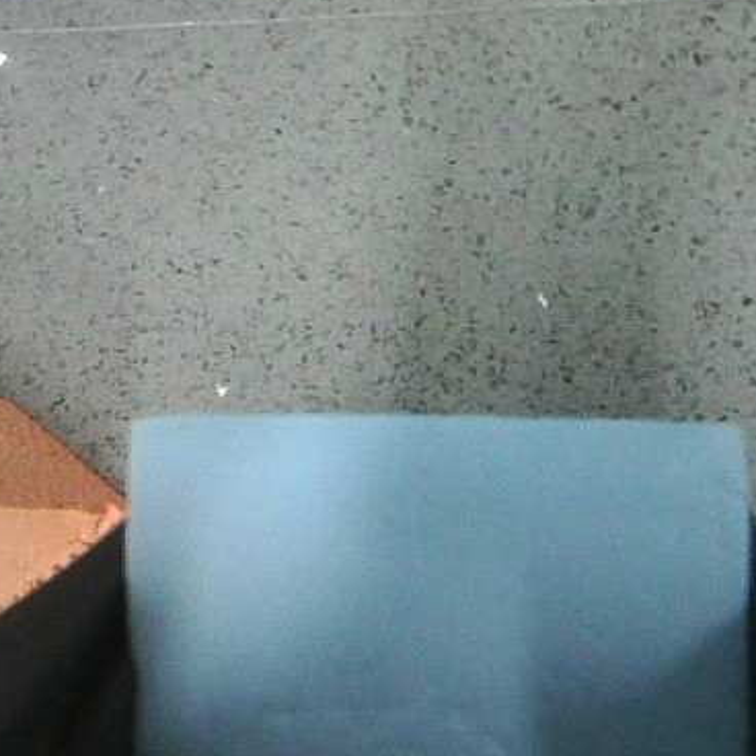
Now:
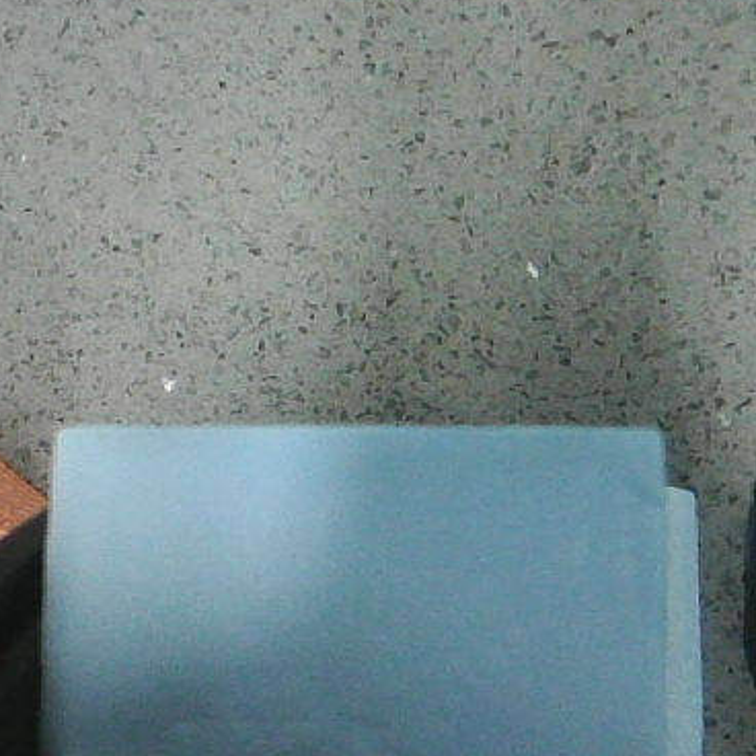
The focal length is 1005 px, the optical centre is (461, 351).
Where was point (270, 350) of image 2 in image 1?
[311, 362]
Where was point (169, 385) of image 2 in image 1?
[222, 390]
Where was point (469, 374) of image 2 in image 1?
[484, 389]
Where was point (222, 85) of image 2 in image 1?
[279, 131]
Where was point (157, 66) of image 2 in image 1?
[222, 113]
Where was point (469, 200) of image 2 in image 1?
[489, 238]
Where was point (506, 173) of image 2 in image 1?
[522, 216]
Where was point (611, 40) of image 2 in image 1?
[616, 105]
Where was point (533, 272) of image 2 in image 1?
[542, 301]
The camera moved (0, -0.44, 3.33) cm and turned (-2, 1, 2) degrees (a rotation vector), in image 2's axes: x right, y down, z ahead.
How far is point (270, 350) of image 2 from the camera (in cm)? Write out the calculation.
In image 1: (311, 362)
Lens distortion: small
With the camera's turn undone = (311, 362) rotated by (2, -1, -2) degrees = (293, 332)
Parallax in x = 293 − 270 = 23 px
Pixels from centre = 293 − 461 = -168 px
Depth = (focal length × move right − pixels from centre × move ahead) / parallax = (1005 × 0 − (-168) × 3.33) / 23 = (0 − (-559.44)) / 23 = 559.44 / 23 = 24.3 cm
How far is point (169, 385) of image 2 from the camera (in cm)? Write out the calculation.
In image 1: (222, 390)
Lens distortion: small
With the camera's turn undone = (222, 390) rotated by (2, -1, -2) degrees = (205, 364)
Parallax in x = 205 − 169 = 36 px
Pixels from centre = 205 − 461 = -256 px
Depth = (focal length × move right − pixels from centre × move ahead) / parallax = (1005 × 0 − (-256) × 3.33) / 36 = (0 − (-852.48)) / 36 = 852.48 / 36 = 23.7 cm
